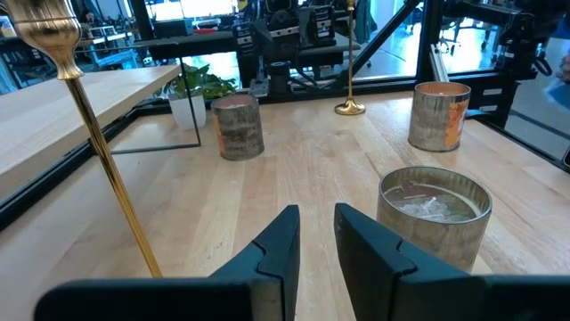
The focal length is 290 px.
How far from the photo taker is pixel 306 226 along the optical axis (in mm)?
327

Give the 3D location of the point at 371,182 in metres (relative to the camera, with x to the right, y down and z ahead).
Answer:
(0.114, 0.025, 0.390)

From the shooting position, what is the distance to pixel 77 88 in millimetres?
142

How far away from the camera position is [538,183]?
1.175 feet

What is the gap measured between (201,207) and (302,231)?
139mm

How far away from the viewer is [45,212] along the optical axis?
0.392 meters

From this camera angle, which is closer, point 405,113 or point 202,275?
point 202,275

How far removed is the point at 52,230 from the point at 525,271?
51.4 cm

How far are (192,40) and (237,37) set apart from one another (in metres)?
0.538

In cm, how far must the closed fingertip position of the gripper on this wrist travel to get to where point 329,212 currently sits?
24.0

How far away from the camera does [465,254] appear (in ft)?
0.663

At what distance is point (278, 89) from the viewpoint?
2.386 feet

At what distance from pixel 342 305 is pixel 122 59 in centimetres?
559.3

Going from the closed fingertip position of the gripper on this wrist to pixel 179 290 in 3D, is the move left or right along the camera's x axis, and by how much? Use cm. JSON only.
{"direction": "left", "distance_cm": 2.3}

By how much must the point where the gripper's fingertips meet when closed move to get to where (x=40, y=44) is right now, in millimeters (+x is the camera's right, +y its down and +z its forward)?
(-119, -72, 17)

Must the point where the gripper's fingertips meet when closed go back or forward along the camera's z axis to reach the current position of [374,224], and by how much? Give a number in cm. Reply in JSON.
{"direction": "back", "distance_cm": 2.4}

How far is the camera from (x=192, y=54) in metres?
1.004

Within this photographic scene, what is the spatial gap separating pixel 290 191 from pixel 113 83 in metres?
0.274

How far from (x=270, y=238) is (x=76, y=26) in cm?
13.9

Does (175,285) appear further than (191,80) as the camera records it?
No

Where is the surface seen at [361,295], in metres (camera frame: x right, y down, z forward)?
(0.020, 0.036, 0.079)

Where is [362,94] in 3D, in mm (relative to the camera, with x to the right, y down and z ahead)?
(188, -173, 723)

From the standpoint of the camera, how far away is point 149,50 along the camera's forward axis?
1001 millimetres

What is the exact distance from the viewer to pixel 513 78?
0.705 meters

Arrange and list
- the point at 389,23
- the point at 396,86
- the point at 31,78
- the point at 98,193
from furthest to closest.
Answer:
the point at 31,78, the point at 396,86, the point at 389,23, the point at 98,193

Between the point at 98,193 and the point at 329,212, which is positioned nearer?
the point at 329,212

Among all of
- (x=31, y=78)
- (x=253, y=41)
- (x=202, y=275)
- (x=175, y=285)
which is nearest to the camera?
(x=175, y=285)
